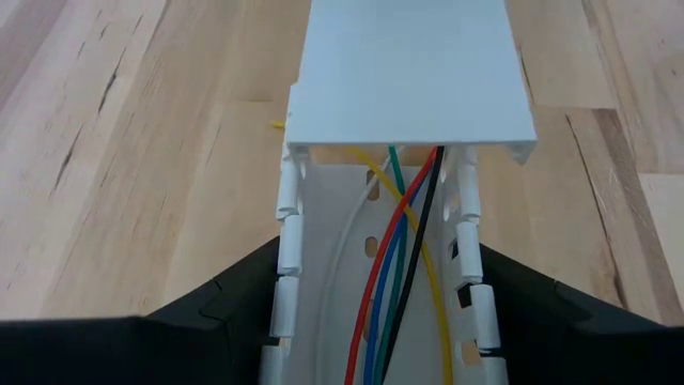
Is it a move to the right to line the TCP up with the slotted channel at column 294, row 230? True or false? false
